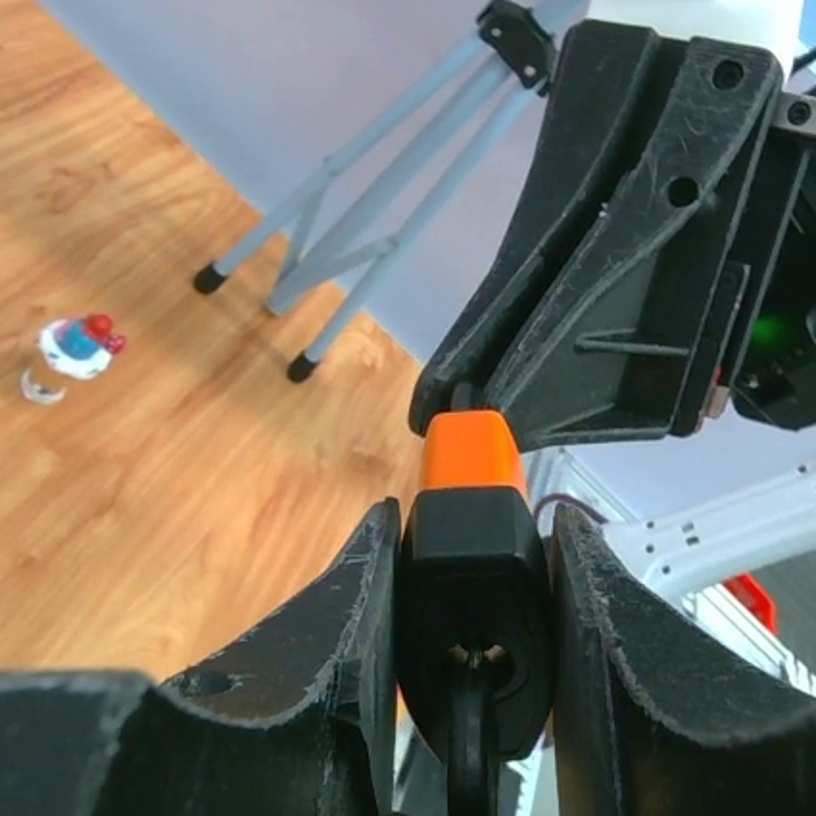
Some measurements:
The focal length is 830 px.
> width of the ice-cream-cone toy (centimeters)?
~3.9 cm
